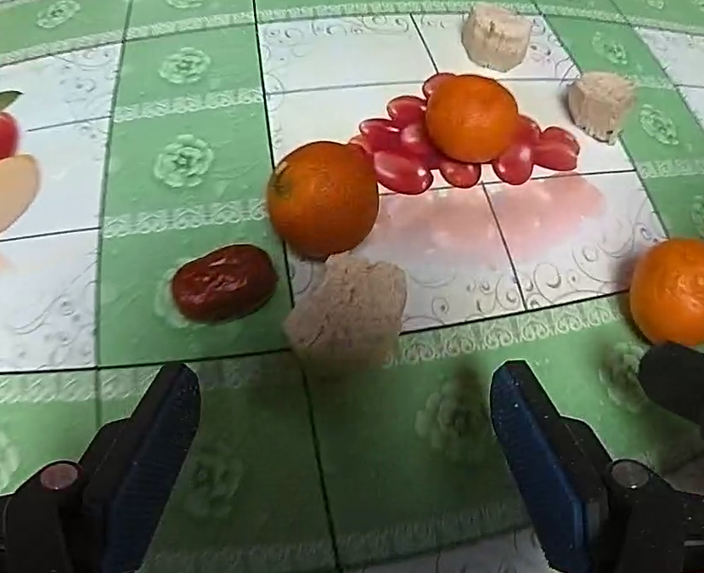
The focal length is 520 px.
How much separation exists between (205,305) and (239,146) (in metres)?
0.064

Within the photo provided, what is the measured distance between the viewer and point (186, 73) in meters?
0.185

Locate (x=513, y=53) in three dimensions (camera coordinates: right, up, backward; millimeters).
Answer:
(66, 92, -189)

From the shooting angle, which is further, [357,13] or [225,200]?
[357,13]

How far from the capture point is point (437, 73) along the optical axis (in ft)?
0.631

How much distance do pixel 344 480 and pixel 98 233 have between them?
106mm

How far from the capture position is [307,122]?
0.582ft

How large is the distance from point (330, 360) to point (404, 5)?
17.0 cm

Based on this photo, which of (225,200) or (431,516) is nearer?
(431,516)

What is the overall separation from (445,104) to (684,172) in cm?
11.4

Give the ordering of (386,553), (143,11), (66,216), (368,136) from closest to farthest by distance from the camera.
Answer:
(386,553), (66,216), (368,136), (143,11)

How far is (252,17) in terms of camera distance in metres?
0.202

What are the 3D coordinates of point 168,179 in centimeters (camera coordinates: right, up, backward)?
(-6.1, 3.5, -16.4)

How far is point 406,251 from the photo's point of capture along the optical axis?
0.521 ft

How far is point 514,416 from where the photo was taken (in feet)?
0.327

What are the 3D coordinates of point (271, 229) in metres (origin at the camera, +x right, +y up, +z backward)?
(-0.025, 0.017, -0.158)

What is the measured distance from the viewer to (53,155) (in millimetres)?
165

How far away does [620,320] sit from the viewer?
15.4 centimetres

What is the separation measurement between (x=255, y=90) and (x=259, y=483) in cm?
13.6

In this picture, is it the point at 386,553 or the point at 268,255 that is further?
the point at 268,255

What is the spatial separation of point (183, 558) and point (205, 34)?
0.194m

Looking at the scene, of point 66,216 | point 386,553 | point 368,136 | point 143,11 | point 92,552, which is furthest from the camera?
point 143,11

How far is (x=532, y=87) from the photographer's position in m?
0.195
